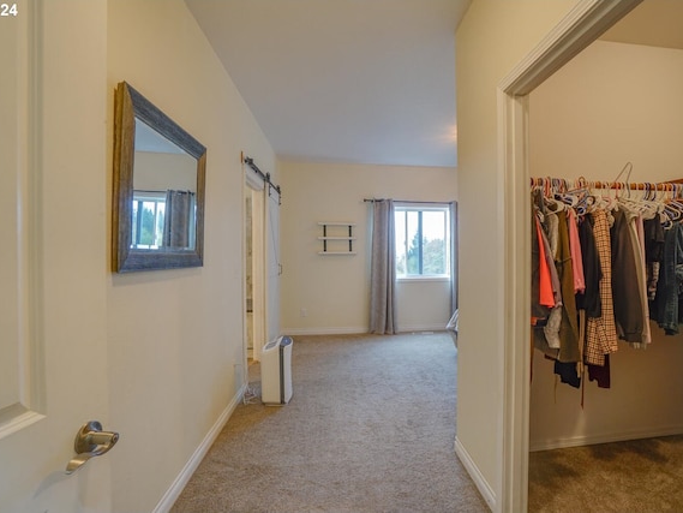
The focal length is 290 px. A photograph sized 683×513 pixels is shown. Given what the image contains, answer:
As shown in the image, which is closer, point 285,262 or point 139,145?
point 139,145

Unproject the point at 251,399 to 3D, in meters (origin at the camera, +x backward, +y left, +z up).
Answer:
(-2.43, 0.74, -1.18)

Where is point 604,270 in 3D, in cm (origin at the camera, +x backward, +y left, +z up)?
(-138, -128, -7)

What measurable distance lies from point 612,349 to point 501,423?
0.66 meters

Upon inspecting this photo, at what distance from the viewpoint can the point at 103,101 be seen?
629mm

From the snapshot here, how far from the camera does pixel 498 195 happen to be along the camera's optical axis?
1.28 metres

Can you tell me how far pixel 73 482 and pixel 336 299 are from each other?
3927 millimetres

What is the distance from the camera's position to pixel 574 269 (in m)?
1.36

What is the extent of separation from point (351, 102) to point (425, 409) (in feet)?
8.65

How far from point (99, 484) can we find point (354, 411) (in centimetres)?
188

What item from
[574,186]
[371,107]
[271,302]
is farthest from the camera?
[271,302]

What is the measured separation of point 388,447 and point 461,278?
3.77 ft

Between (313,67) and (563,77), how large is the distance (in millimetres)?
1584

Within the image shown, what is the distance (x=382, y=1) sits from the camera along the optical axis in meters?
1.52

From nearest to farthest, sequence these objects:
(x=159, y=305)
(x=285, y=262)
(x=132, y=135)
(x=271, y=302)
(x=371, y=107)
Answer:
(x=132, y=135)
(x=159, y=305)
(x=371, y=107)
(x=271, y=302)
(x=285, y=262)

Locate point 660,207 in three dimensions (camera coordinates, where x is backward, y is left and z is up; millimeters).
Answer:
(-1509, -1697, 261)

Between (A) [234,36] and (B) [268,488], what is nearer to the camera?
(B) [268,488]

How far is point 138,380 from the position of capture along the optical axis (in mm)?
1210

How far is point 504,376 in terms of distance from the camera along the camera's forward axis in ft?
4.12

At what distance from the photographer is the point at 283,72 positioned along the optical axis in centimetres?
217

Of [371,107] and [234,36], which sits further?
[371,107]

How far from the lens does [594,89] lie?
5.54 feet

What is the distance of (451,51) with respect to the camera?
6.25 feet
